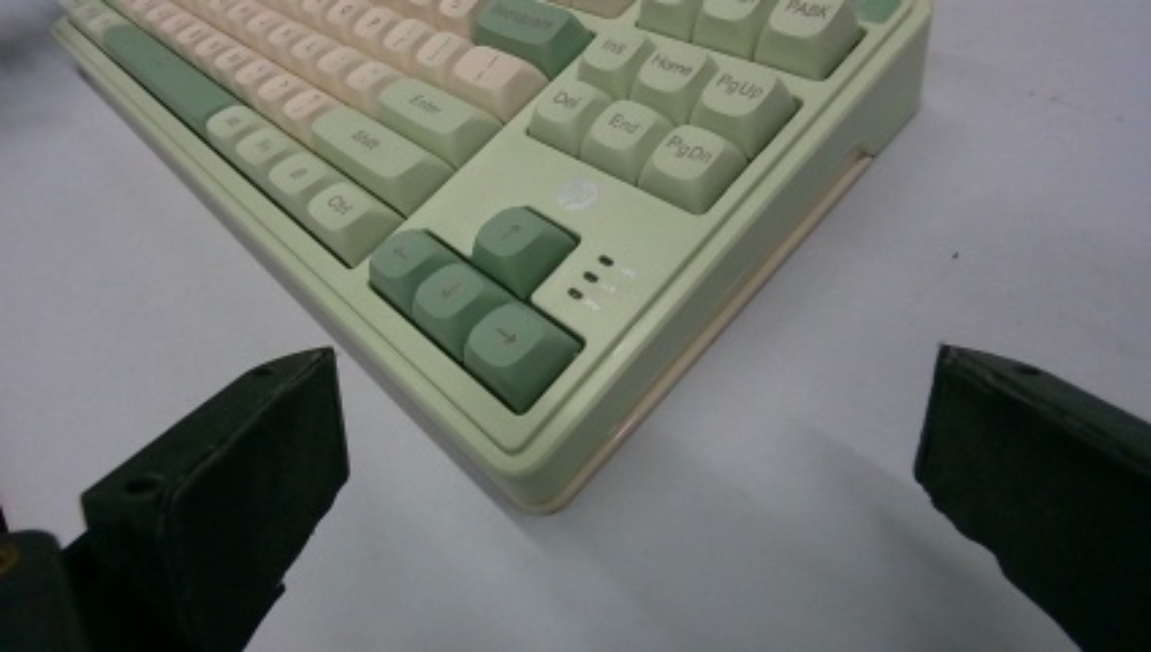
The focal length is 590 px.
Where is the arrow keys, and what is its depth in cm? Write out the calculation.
Location: (473, 292)
Edges: (429, 334), (482, 276)
Apparent span = sqrt((482 - 429)**2 + (334 - 276)**2) = 79 px
Physical span ~ 1.7 cm
Distance from the camera = focal length * physical span / apparent span = 590 * 1.7 / 79 = 12.7 cm
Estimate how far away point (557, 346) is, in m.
0.115
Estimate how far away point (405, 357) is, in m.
0.128
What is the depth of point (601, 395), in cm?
11.3
